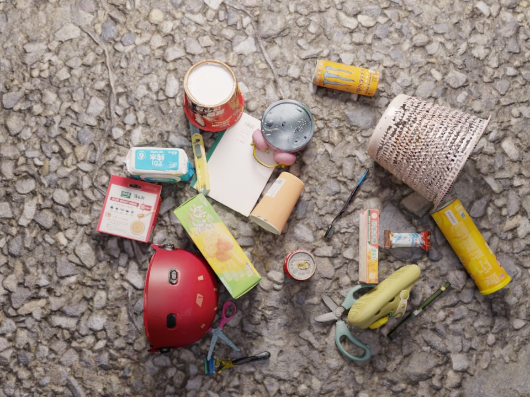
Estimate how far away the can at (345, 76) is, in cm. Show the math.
Opposite edges: (315, 71), (377, 85)
True size across the line of sight ~ 14.5 cm
Size in pixels = sqrt((377 - 315)**2 + (85 - 71)**2) = 64 px
Focal length ~ 510 px
Depth = focal length * true size / size in pixels = 510 * 14.5 / 64 = 115.5 cm
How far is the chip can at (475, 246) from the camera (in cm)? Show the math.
Opposite edges: (444, 204), (499, 289)
True size across the line of sight ~ 22.2 cm
Size in pixels = sqrt((499 - 444)**2 + (289 - 204)**2) = 101 px
Depth = focal length * true size / size in pixels = 510 * 22.2 / 101 = 112.1 cm
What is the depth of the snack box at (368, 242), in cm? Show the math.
Opposite edges: (369, 209), (368, 283)
True size across the line of sight ~ 16.1 cm
Size in pixels = sqrt((369 - 368)**2 + (283 - 209)**2) = 74 px
Depth = focal length * true size / size in pixels = 510 * 16.1 / 74 = 111.0 cm
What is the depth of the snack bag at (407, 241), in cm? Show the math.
Opposite edges: (384, 240), (430, 241)
True size across the line of sight ~ 10.3 cm
Size in pixels = sqrt((430 - 384)**2 + (241 - 240)**2) = 46 px
Depth = focal length * true size / size in pixels = 510 * 10.3 / 46 = 114.2 cm
